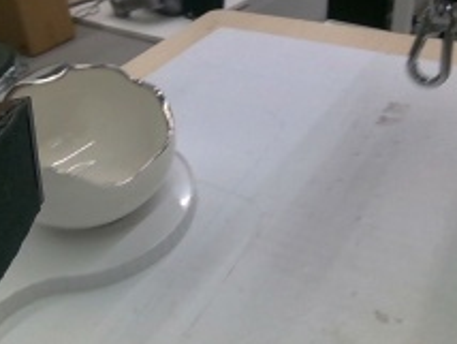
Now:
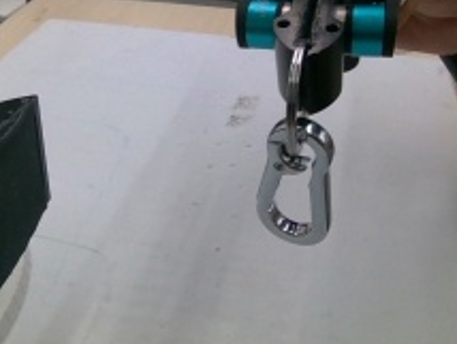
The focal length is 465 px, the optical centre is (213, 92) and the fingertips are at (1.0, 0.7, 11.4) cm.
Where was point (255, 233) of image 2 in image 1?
[395, 212]
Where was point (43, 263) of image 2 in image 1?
[207, 202]
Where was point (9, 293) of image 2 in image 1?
[181, 214]
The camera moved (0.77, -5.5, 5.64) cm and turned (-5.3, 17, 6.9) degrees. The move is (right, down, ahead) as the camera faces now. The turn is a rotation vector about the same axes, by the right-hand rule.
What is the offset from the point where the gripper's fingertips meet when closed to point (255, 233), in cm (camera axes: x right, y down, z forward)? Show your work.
Match in image 1: (395, 212)
Lens distortion: small
With the camera's turn undone = (395, 212) rotated by (5.3, -17, -6.9) degrees = (256, 148)
Parallax in y = 148 - 233 = -85 px
Pixels from centre = 148 - 92 = 56 px
Depth = (focal length * move down - pixels from centre * move ahead) / parallax = (465 * (-5.5) - 56 * 5.64) / (-85) = (-2557.5 - 315.84) / (-85) = -2873.34 / (-85) = 33.8 cm
Right of the camera = (x - centre x) * depth / focal length = (255 - 213) * 33.8 / 465 = 3.1 cm
Down from the camera = (y - centre y) * depth / focal length = (233 - 92) * 33.8 / 465 = 10.2 cm
Offset = (right, down, depth) - fingertips = (3.1, 10.2, 33.8) - (1.0, 0.7, 11.4) = (2.1, 9.5, 22.4) cm
Between the fingers? no
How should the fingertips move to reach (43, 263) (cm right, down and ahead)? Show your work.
Match in image 1: (207, 202)
Lens distortion: small
With the camera's turn undone = (207, 202) rotated by (5.3, -17, -6.9) degrees = (77, 170)
Parallax in y = 170 - 263 = -93 px
Pixels from centre = 170 - 92 = 78 px
Depth = (focal length * move down - pixels from centre * move ahead) / parallax = (465 * (-5.5) - 78 * 5.64) / (-93) = (-2557.5 - 439.92) / (-93) = -2997.42 / (-93) = 32.2 cm
Right of the camera ~ -11.9 cm
Down from the camera ~ 12.0 cm
Offset = (right, down, depth) - fingertips = (-11.9, 12.0, 32.2) - (1.0, 0.7, 11.4) = (-12.9, 11.3, 20.8) cm
Between the fingers? no
